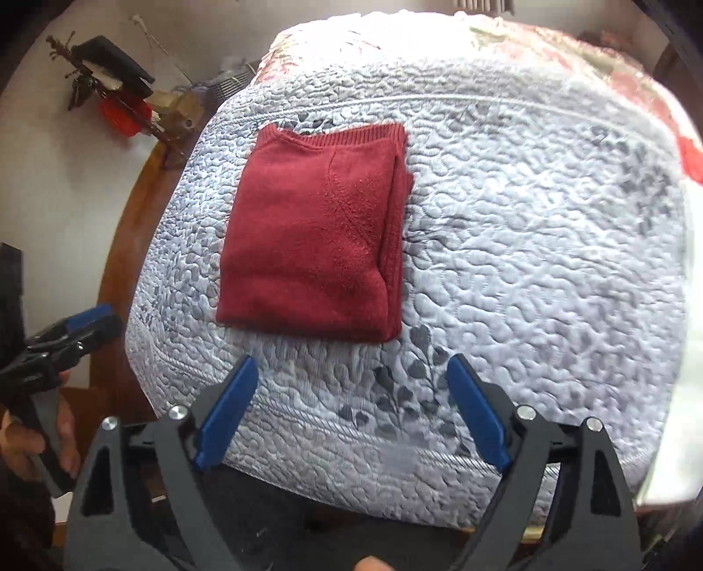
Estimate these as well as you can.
| pixel [277, 189] depth value | 329 mm |
| the bedspread at [527, 219] distance from viewpoint | 260 mm |
| farthest of pixel [149, 341] and pixel [439, 491] | pixel [149, 341] |
| depth of pixel [383, 316] | 260 mm |
| the bedspread at [527, 219] / pixel [439, 491] distance | 337 mm |
| pixel [444, 305] camera distance | 274 mm |
| distance camera to pixel [428, 389] | 263 mm |
| pixel [394, 59] camera distance | 357 mm |
